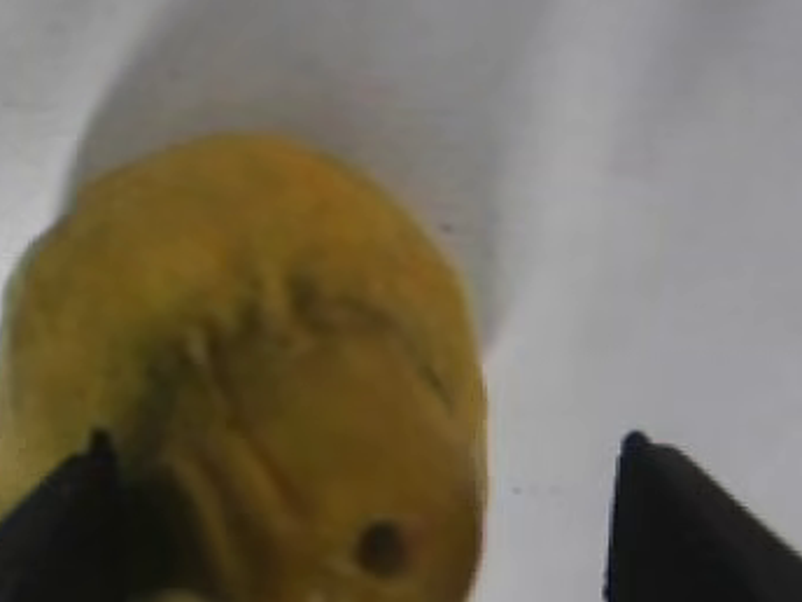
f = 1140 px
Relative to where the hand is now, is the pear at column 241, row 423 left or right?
Left
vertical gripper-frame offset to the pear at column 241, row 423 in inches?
0.6 inches up
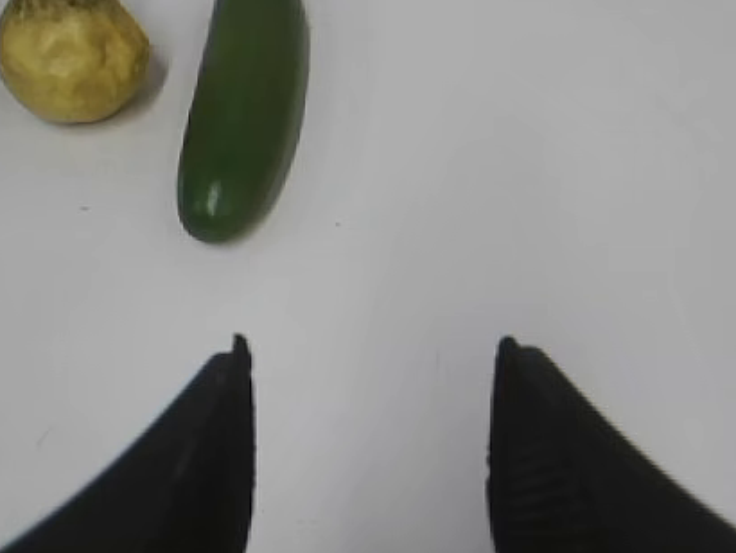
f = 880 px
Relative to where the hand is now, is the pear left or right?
Left
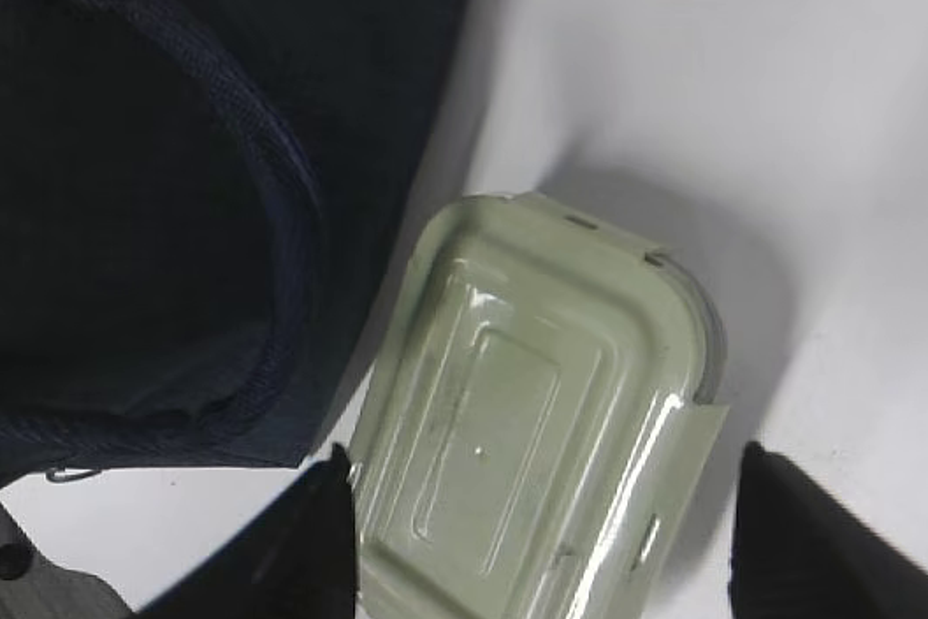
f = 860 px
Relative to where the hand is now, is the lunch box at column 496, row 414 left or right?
Left
